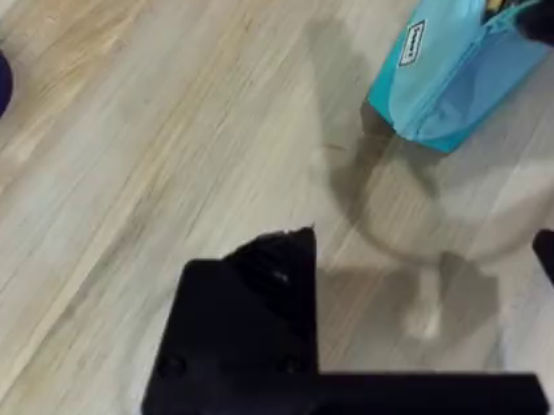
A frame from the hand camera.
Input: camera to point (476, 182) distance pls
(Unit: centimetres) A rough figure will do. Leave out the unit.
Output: 35
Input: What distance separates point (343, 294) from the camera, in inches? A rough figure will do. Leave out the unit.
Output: 13
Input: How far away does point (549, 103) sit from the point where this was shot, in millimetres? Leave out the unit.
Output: 357
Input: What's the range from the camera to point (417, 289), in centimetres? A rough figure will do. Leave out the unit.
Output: 34
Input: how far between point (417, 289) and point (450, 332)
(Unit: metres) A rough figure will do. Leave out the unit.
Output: 0.04
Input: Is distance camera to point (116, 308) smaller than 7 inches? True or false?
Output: False
